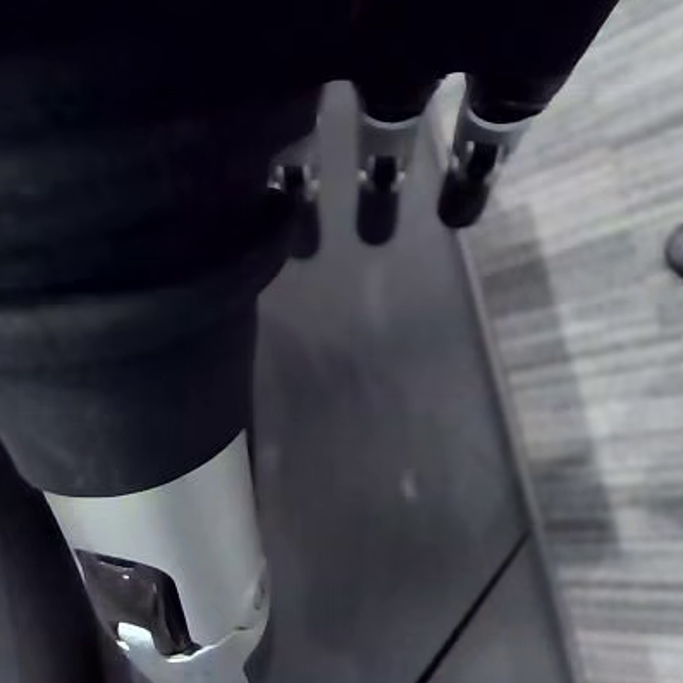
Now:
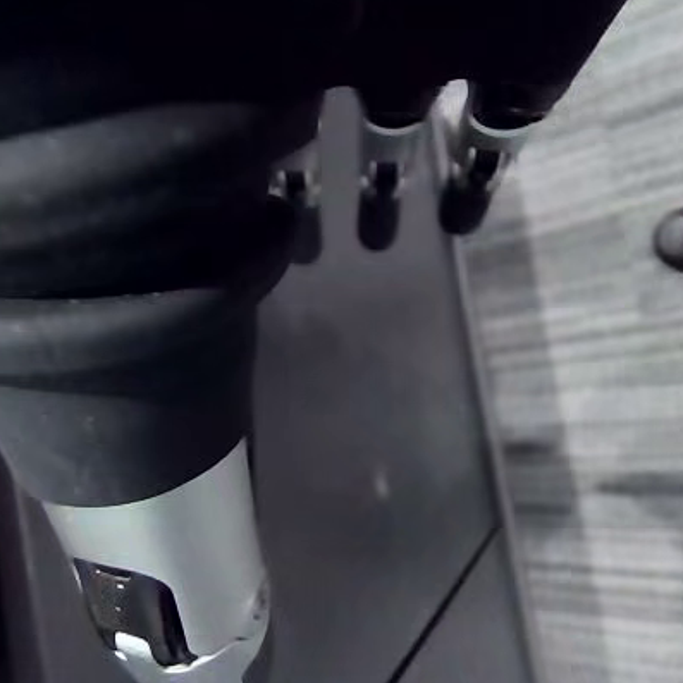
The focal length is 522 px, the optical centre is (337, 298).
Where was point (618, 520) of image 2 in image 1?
[654, 533]
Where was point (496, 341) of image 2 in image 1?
[517, 359]
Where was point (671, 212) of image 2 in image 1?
[681, 225]
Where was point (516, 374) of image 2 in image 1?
[540, 390]
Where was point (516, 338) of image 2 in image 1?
[538, 354]
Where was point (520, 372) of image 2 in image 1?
[544, 388]
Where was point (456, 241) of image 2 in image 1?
[472, 262]
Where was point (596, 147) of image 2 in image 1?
[602, 167]
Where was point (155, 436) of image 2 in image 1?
on the gripper
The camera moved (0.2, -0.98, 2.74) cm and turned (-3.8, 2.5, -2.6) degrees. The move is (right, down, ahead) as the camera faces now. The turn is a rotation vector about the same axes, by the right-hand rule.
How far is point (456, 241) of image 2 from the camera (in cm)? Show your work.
Same point in image 1: (472, 262)
Lens distortion: small
Without the rotation = (472, 262) rotated by (3.8, -2.5, 2.6) degrees = (451, 233)
Disparity in y = 233 − 241 = -8 px, too small to triangulate
Estimated depth ≈ 42.9 cm
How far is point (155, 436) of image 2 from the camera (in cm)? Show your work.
Same point in image 1: it moves with the camera, so can't triangulate
Estimated depth ≈ 6.2 cm
